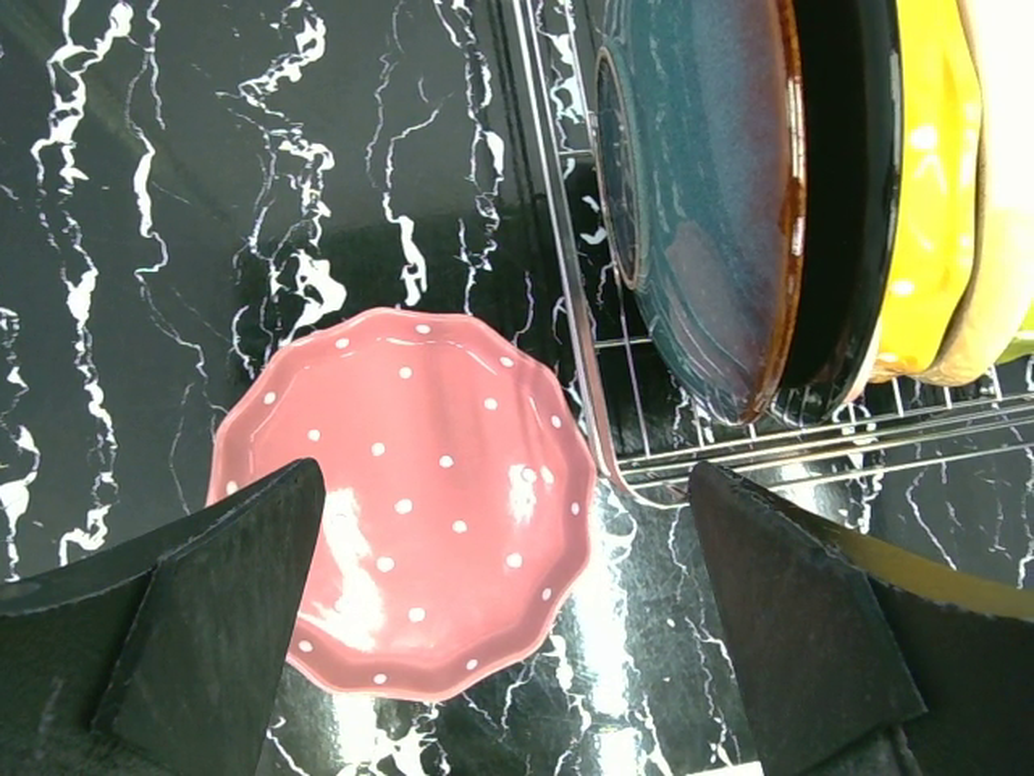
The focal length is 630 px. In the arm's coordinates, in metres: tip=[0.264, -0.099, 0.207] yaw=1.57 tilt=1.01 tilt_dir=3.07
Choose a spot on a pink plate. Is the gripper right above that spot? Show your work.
Pink plate: pixel (443, 437)
Spot straight below the gripper: (477, 479)
Offset right in the picture ≈ -0.018 m
Offset up in the picture ≈ 0.022 m
Picture right, in the arm's axes = (cos(yaw), sin(yaw)) = (cos(1.57), sin(1.57)) = (0.001, 1.000)
Picture up, in the arm's axes = (-sin(yaw), cos(yaw)) = (-1.000, 0.001)
Move = offset right * picture right + offset up * picture up = -0.018 * (0.001, 1.000) + 0.022 * (-1.000, 0.001) = (-0.022, -0.018) m
New position = tip + move = (0.264, -0.099) + (-0.022, -0.018) = (0.242, -0.117) m
Length of the move = sqrt((-0.022)^2 + (-0.018)^2) = 0.028 m
Lined up (within 0.02 m)? 0.028 >= 0.02, so no
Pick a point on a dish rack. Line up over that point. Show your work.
Dish rack: pixel (648, 432)
Spot straight below the gripper: (477, 479)
Offset right in the picture ≈ 0.098 m
Offset up in the picture ≈ 0.027 m
Picture right, in the arm's axes = (cos(yaw), sin(yaw)) = (cos(1.57), sin(1.57)) = (0.001, 1.000)
Picture up, in the arm's axes = (-sin(yaw), cos(yaw)) = (-1.000, 0.001)
Move = offset right * picture right + offset up * picture up = 0.098 * (0.001, 1.000) + 0.027 * (-1.000, 0.001) = (-0.027, 0.098) m
New position = tip + move = (0.264, -0.099) + (-0.027, 0.098) = (0.237, -0.001) m
Length of the move = sqrt((-0.027)^2 + 0.098^2) = 0.102 m
Lined up to begin with (within 0.02 m)? 0.102 >= 0.02, so no
